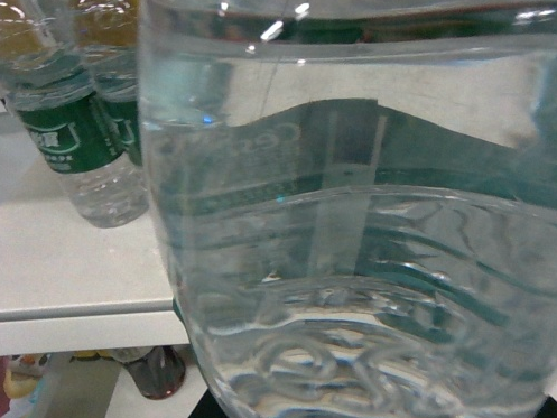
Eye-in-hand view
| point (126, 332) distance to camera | 32.8 centimetres |
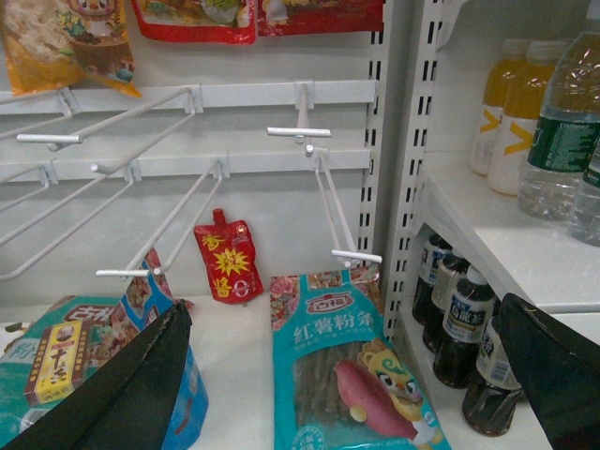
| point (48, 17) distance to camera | 42.6 centimetres |
